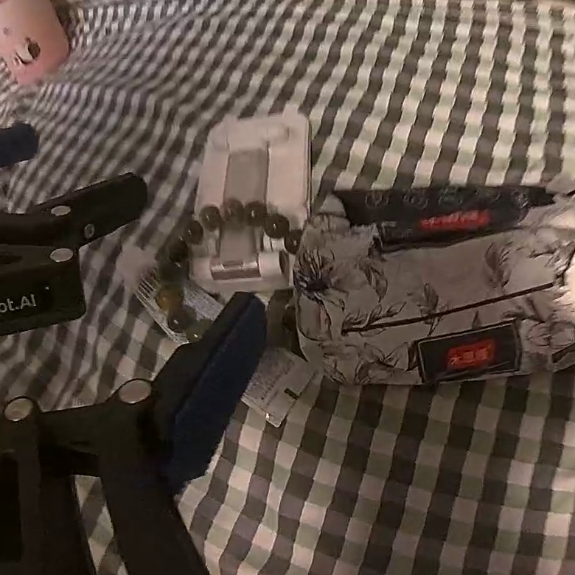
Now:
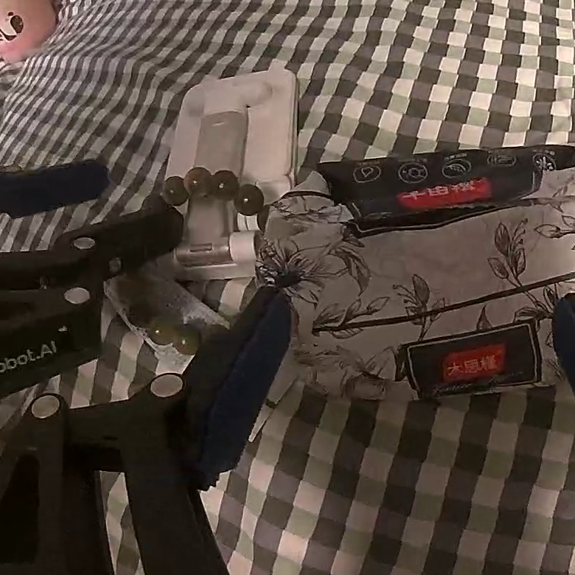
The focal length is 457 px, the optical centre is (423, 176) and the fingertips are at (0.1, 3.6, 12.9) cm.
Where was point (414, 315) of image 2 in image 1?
[425, 316]
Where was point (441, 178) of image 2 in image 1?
[440, 207]
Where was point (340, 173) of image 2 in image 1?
[353, 199]
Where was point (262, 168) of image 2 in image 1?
[283, 199]
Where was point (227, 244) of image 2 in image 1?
[256, 261]
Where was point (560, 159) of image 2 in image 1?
[534, 196]
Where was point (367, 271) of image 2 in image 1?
[385, 282]
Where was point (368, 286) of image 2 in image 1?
[387, 294]
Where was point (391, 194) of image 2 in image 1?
[404, 218]
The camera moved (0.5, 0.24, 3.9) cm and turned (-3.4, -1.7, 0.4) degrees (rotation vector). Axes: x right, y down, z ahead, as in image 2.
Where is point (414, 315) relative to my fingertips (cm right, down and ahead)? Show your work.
In image 1: (425, 316)
Lens distortion: small
Without the rotation = (425, 316) rotated by (3.4, 1.7, -0.4) degrees = (439, 287)
Parallax in y = 287 - 315 = -28 px
Pixels from centre = 287 - 176 = 111 px
Depth = (focal length * move down - pixels from centre * move ahead) / parallax = (457 * 0.24 - 111 * 3.9) / (-28) = (109.68 - 432.9) / (-28) = -323.22 / (-28) = 11.5 cm
Right of the camera = (x - centre x) * depth / focal length = (414 - 423) * 11.5 / 457 = -0.2 cm
Down from the camera = (y - centre y) * depth / focal length = (315 - 176) * 11.5 / 457 = 3.5 cm
From the fingertips = (right, down, depth) - fingertips = (-0.2, 3.5, 11.5) - (0.1, 3.6, 12.9) = (-0.3, -0.1, -1.4) cm
Would the fingertips close on that exact spot? yes
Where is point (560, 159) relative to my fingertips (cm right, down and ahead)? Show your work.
In image 1: (534, 196)
Lens distortion: too large to triangulate
Estimated depth ≈ 14.6 cm
Right of the camera = (x - centre x) * depth / focal length = (560 - 423) * 14.6 / 457 = 4.4 cm
Down from the camera = (y - centre y) * depth / focal length = (159 - 176) * 14.6 / 457 = -0.5 cm
From the fingertips = (right, down, depth) - fingertips = (4.4, -0.5, 14.6) - (0.1, 3.6, 12.9) = (4.3, -4.1, 1.7) cm
Would the fingertips close on that exact spot? no
